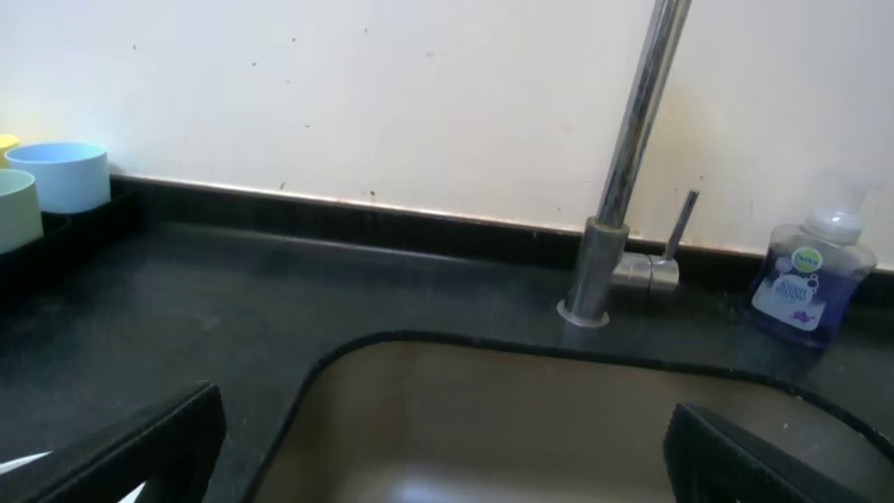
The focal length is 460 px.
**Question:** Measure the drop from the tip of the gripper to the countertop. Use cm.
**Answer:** I'd estimate 16.9 cm.

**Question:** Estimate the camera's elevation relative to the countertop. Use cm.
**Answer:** The camera is at 24.5 cm.

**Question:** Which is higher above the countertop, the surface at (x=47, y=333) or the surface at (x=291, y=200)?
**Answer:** The surface at (x=291, y=200) is higher.

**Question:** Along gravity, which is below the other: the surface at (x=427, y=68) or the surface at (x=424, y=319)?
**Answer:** It's the surface at (x=424, y=319).

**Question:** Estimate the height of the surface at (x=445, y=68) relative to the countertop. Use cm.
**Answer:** Its height is 19.9 cm.

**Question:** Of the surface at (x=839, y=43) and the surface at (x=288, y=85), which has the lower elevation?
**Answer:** It's the surface at (x=288, y=85).

